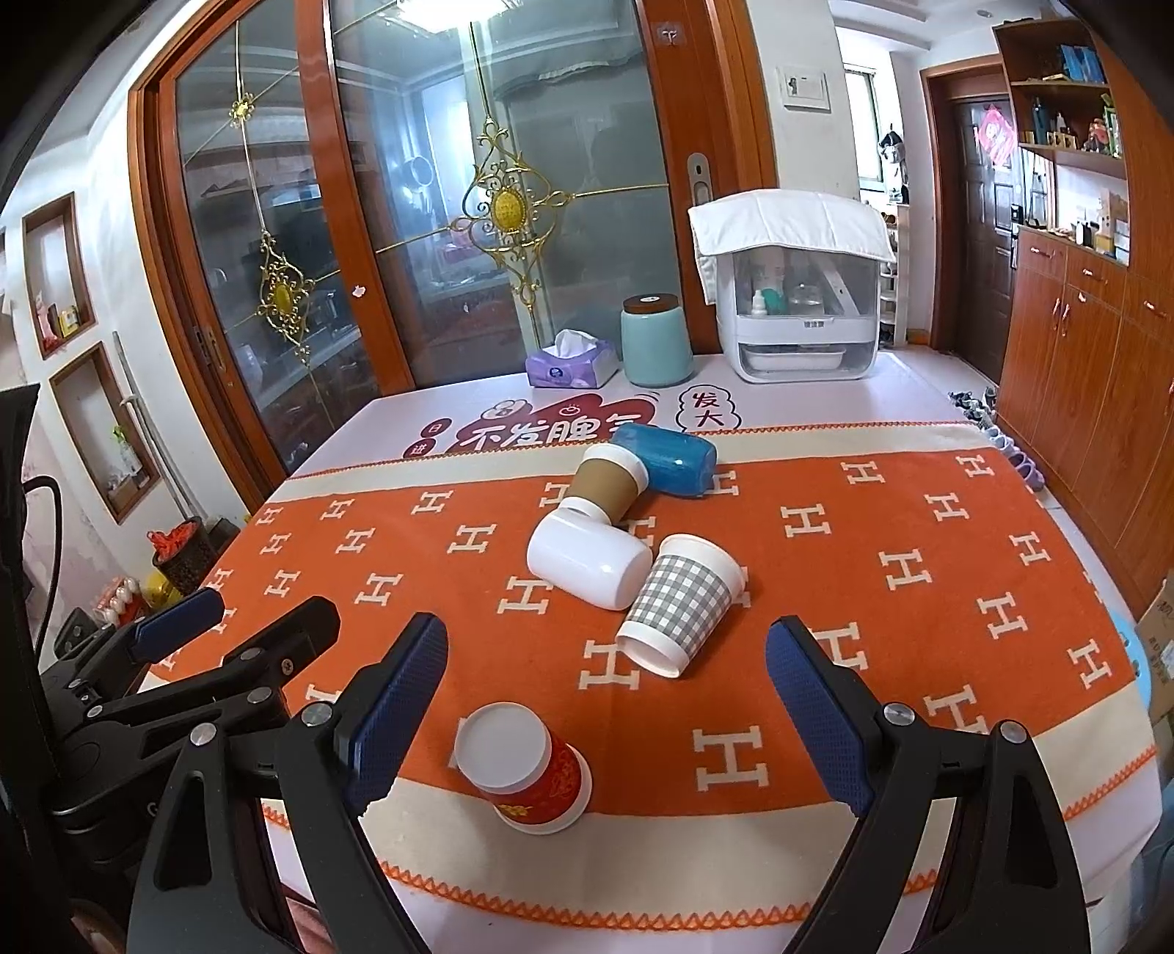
[request] From the camera's point of view, is the white appliance or the red cup farther away?
[reply] white appliance
[request] Say which is nearer to the lens: the white towel or the teal canister.
[reply] white towel
[request] Judging by the image, how wide do you think the teal canister is, in mm?
[reply] 108
[request] Can you tell how far the purple tissue box is from the camera, in mm?
[reply] 746
[request] Can you estimate how far the white appliance at (800, 323) is from the orange cloth at (881, 588), in mm?
[reply] 434
